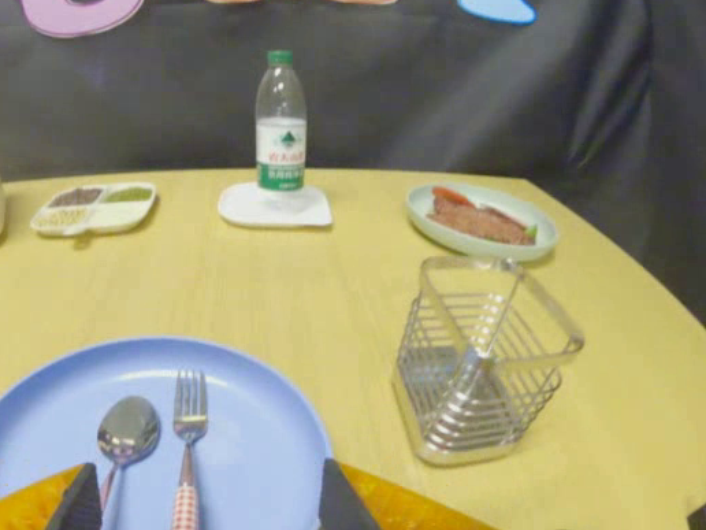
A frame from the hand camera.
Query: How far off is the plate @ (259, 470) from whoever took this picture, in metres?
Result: 0.22
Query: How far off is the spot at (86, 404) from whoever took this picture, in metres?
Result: 0.24
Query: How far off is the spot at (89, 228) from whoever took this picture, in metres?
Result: 0.46
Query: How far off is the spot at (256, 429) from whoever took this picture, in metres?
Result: 0.25
